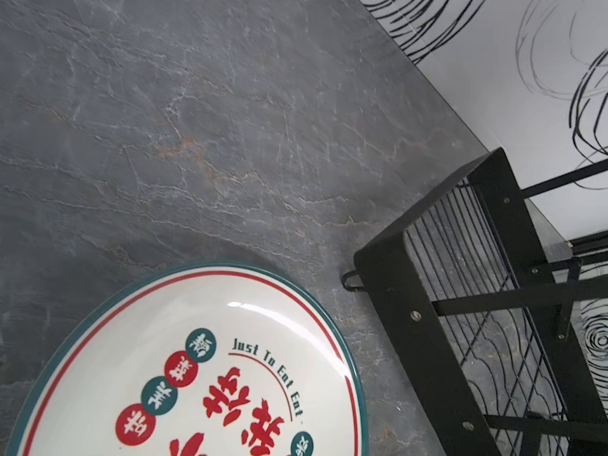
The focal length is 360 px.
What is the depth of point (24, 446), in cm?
13.9
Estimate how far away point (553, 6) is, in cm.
44.3
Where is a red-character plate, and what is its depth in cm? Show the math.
Position in the image: (202, 382)
Edges: (17, 420), (366, 439)
Apparent size = √((366 - 17)² + (439 - 420)²) = 350 px
Physical size ≈ 20.2 cm
Distance = focal length · physical size / apparent size = 360 · 20.2 / 350 = 20.8 cm
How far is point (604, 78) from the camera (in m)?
0.512
